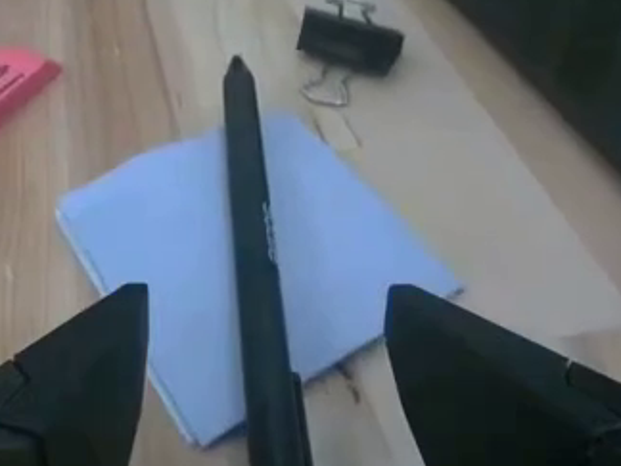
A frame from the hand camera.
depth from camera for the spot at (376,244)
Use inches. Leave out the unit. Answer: 6.5
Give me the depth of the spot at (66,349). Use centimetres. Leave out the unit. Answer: 7.5
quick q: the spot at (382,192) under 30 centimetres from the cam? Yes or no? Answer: yes
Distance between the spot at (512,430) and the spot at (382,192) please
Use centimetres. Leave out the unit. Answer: 11.0
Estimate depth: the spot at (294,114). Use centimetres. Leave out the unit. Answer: 19.8
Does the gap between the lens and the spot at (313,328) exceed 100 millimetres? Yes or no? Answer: yes
